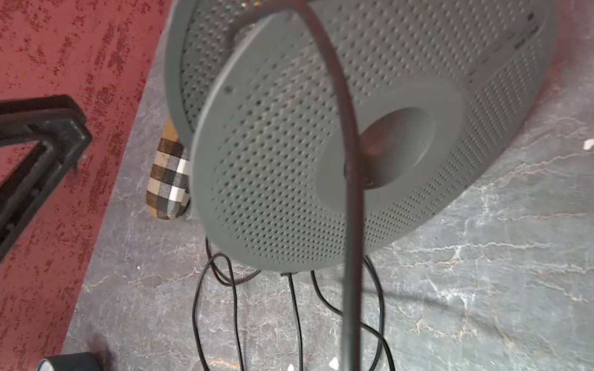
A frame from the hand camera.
Relative to the camera, the spot at 186,336 sits at a depth of 43.7 cm.
Comparing how far the spot at 415,115 and the spot at 500,215 are from the camera, the farther is the spot at 500,215.
The spot at 179,30 is at a depth of 18.2 cm.
The spot at 153,307 is at a depth of 49.6 cm.
The z-distance from the camera to the spot at 197,85 is 19.5 cm.
Measured in 3D, the distance from the spot at 179,30 to the spot at 197,85 is 2.5 cm.
The estimated depth of the spot at 212,363 from the camera is 39.6 cm.
The real-world distance between the spot at 186,336 and the spot at 212,363 is approximately 5.7 cm.
